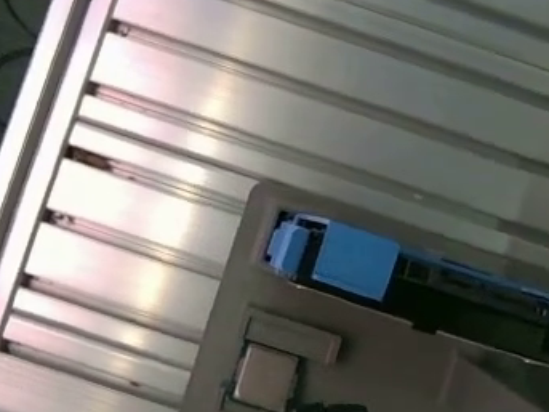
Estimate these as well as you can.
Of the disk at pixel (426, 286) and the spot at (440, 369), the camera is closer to the disk at pixel (426, 286).
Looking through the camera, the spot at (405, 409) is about 37.0 cm away.
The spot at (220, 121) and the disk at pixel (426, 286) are 19.6 cm apart.
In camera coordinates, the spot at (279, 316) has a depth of 36.7 cm.
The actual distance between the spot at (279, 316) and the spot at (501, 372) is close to 13.5 cm.
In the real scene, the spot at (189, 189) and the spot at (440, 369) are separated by 18.1 cm, point to point.
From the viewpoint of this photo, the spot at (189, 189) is 38.0 cm away.
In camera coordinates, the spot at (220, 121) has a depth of 38.1 cm.
